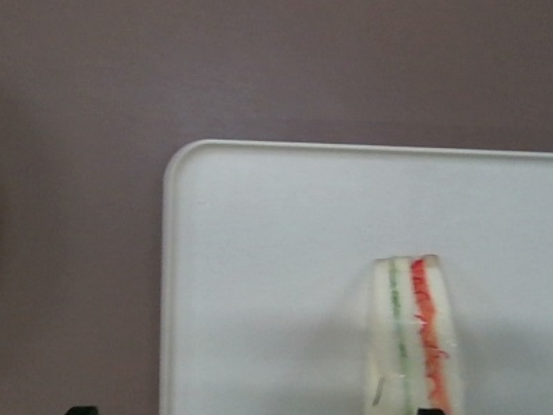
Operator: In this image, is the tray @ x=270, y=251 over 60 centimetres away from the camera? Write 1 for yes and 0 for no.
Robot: 0
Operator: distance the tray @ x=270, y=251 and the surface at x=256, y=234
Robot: The distance separating the tray @ x=270, y=251 and the surface at x=256, y=234 is roughly 1.6 centimetres.
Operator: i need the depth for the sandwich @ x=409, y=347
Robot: In camera coordinates, the sandwich @ x=409, y=347 has a depth of 38.0 centimetres.
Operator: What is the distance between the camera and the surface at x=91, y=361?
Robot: The estimated depth of the surface at x=91, y=361 from the camera is 42.3 centimetres.
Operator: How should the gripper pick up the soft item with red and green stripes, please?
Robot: Gently, without squeezing it.
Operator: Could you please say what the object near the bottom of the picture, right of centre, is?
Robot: It looks like a wrapped sandwich with red and green filling layers.
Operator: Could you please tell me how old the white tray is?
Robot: I can't tell the tray's age from this photo.
